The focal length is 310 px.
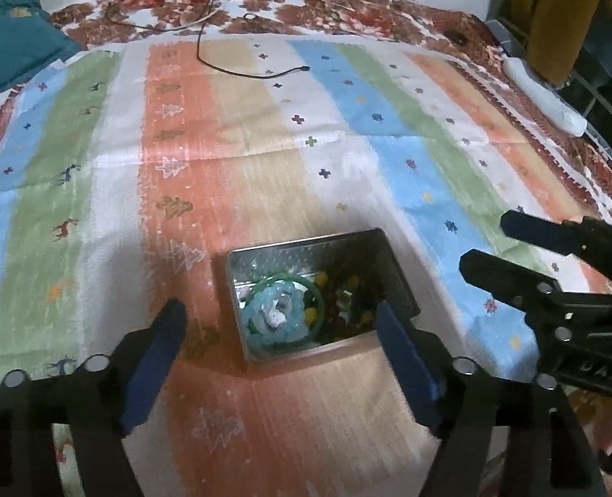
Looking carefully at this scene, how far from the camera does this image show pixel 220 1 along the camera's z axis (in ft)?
2.184

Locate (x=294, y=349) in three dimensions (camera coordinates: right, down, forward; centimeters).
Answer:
(-0.9, 8.9, 26.5)

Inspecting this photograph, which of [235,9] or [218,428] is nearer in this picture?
[218,428]

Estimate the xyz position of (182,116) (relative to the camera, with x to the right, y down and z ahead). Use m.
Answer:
(-0.182, -0.194, 0.409)

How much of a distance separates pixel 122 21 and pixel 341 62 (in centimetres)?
59.6

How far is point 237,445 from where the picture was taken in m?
0.209

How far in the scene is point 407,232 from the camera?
1.201 feet

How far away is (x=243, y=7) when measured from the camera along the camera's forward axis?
673mm

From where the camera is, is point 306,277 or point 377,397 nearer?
point 377,397

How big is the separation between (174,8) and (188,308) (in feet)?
2.693

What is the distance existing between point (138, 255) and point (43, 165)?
0.232 metres

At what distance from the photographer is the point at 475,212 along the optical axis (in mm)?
416

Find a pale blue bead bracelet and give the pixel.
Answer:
[262, 323]

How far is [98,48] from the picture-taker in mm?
485

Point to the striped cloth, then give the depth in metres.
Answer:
(254, 162), 0.384 metres

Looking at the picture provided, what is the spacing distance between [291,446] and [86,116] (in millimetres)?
517

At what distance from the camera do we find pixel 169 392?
0.219 m

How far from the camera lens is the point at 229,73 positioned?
19.37 inches

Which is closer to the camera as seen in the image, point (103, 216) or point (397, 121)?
point (103, 216)
